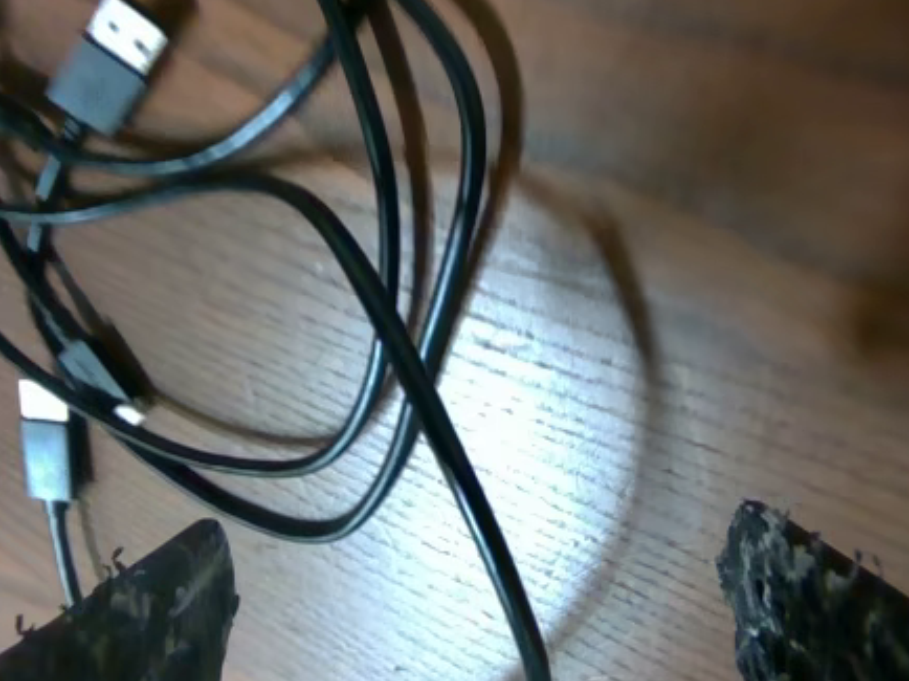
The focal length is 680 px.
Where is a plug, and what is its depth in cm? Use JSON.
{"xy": [97, 86], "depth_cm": 14.8}
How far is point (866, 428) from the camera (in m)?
0.119
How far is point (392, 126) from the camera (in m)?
0.135
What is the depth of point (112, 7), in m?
0.139
